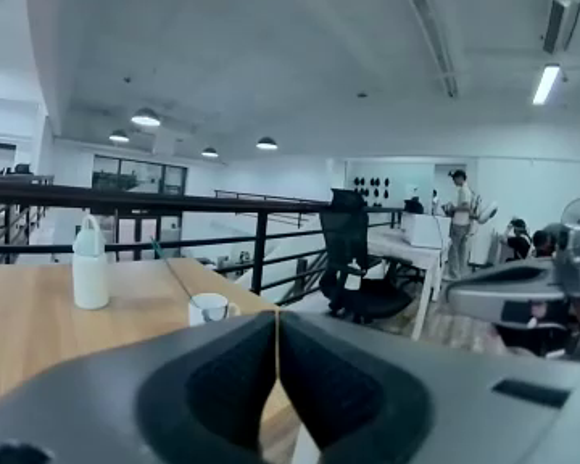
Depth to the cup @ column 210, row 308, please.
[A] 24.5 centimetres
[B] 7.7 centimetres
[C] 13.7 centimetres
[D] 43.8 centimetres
D

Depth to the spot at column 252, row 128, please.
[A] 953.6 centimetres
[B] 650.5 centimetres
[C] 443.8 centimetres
B

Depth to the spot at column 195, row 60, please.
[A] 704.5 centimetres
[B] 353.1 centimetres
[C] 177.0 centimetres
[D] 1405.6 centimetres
B

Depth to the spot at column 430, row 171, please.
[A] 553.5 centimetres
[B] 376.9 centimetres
A

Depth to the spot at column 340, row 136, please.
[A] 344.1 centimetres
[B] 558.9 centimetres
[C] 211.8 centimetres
B

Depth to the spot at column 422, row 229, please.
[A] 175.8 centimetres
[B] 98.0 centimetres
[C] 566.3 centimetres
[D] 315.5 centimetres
A

